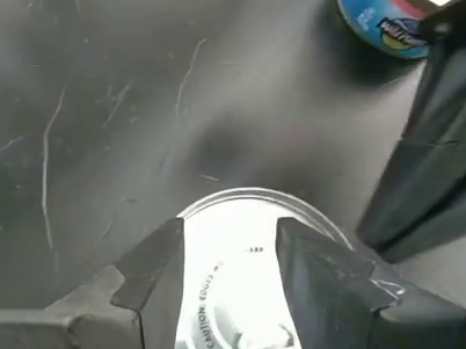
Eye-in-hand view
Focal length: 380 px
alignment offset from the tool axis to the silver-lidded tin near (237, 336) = right by 1 centimetre and down by 6 centimetres
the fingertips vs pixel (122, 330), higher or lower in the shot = higher
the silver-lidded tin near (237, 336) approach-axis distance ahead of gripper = 2 centimetres
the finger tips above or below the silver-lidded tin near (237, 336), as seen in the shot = above
